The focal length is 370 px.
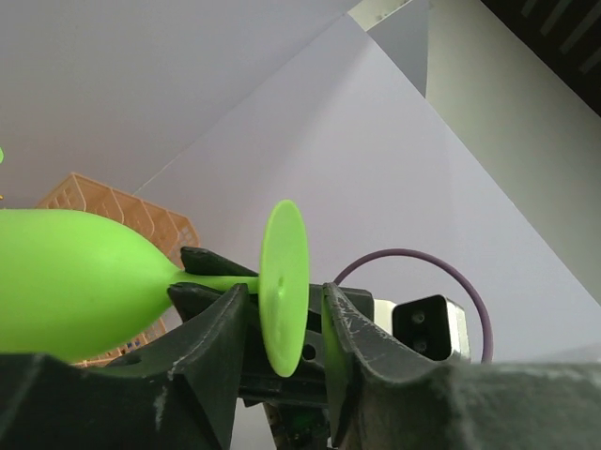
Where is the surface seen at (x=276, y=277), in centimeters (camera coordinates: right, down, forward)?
(-1.1, 1.8, 13.7)

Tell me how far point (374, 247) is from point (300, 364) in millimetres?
721

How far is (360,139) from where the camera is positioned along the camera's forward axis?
2.997 feet

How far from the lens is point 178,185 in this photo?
1.015 metres

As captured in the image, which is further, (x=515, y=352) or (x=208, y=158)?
(x=208, y=158)

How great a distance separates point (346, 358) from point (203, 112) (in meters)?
0.958

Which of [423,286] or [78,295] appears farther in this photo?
[423,286]

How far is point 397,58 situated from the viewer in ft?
4.158

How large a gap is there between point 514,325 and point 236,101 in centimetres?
87.9

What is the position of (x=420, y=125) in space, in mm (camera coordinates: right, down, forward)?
(279, -250, 882)

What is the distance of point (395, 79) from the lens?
35.43 inches

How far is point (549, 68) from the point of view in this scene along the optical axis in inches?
79.20

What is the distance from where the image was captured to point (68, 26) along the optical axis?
0.575 m

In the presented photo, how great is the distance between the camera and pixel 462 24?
2127 mm

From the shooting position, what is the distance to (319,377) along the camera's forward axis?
19.9 cm

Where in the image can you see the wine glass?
[284,282]

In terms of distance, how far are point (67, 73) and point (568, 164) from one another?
224.4cm

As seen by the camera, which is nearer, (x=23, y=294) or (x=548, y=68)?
(x=23, y=294)
